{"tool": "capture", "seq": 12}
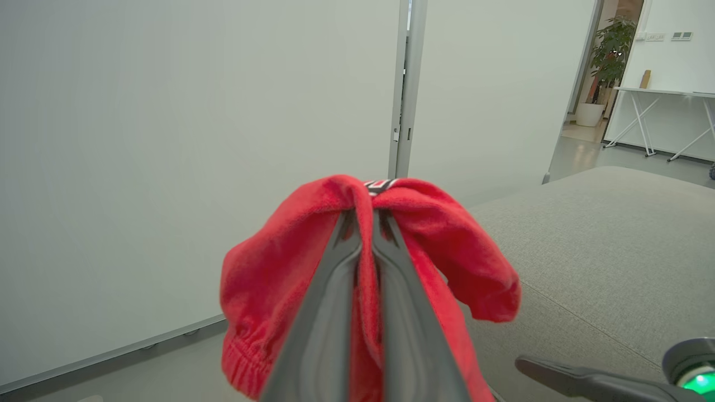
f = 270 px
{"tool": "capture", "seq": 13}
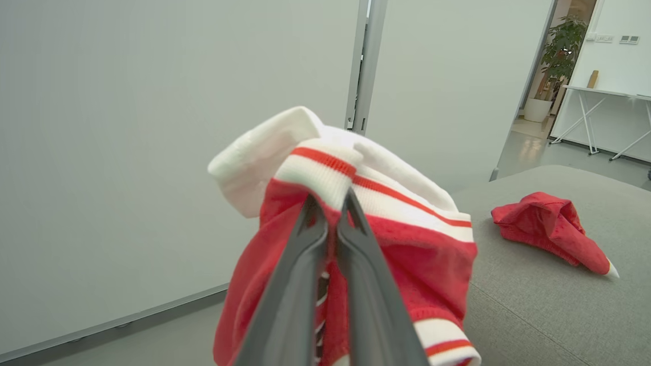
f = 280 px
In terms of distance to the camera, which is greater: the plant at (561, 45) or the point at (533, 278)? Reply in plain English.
Comparing the point at (533, 278) and the plant at (561, 45), the more distant object is the plant at (561, 45).

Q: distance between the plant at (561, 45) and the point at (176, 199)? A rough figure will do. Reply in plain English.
The distance from the plant at (561, 45) to the point at (176, 199) is 520 centimetres.

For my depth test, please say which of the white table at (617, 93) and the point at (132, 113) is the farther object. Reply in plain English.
Comparing how far the white table at (617, 93) and the point at (132, 113) are from the camera, the farther is the white table at (617, 93).

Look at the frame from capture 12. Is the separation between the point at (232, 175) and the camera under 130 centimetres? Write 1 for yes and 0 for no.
1

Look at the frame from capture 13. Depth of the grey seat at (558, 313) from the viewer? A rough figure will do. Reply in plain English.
The grey seat at (558, 313) has a depth from the camera of 39 centimetres.

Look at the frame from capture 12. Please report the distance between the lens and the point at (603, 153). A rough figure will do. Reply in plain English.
The point at (603, 153) appears at a camera distance of 323 centimetres.

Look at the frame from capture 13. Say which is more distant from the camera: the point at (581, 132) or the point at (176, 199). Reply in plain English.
Seen from the camera, of the point at (581, 132) and the point at (176, 199) the further one is the point at (581, 132).

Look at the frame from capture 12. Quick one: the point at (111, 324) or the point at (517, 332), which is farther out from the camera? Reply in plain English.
Between the point at (517, 332) and the point at (111, 324), the object deeper in the scene is the point at (111, 324).

